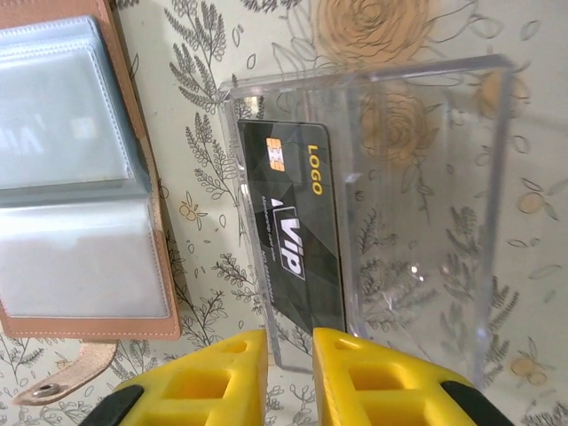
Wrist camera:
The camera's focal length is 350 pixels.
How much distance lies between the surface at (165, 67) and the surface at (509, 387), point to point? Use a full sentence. Taking depth into account, the surface at (165, 67) and the surface at (509, 387) are 22.7 cm apart.
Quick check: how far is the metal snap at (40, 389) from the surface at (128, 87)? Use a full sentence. The distance of the metal snap at (40, 389) from the surface at (128, 87) is about 14.0 cm.
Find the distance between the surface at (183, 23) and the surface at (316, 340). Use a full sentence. The surface at (183, 23) and the surface at (316, 340) are 12.3 cm apart.
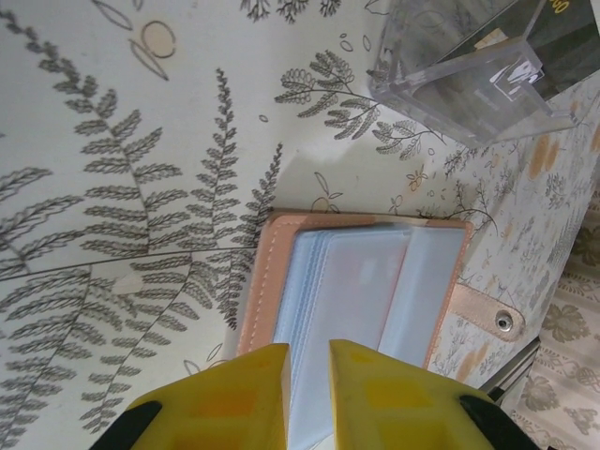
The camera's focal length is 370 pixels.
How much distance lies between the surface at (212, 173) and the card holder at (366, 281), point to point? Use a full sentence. Taking depth into account, the surface at (212, 173) and the card holder at (366, 281) are 7.9 cm apart.
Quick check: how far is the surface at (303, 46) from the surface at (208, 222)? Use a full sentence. The distance of the surface at (303, 46) from the surface at (208, 222) is about 5.8 cm.
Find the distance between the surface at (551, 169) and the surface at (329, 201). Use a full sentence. The surface at (551, 169) and the surface at (329, 201) are 30.7 cm apart.
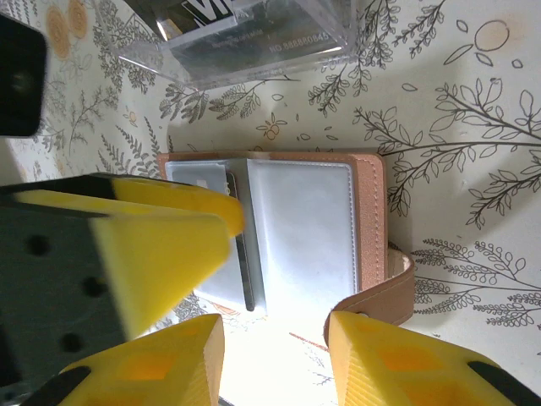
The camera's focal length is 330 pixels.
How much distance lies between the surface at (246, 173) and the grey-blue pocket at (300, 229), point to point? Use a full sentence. Taking depth into account, the surface at (246, 173) and the grey-blue pocket at (300, 229) are 4.2 cm apart.
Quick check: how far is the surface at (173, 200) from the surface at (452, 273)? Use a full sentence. The distance of the surface at (173, 200) from the surface at (452, 273) is about 12.2 cm.
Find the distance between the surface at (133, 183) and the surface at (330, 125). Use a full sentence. The surface at (133, 183) and the surface at (330, 125) are 9.3 cm apart.
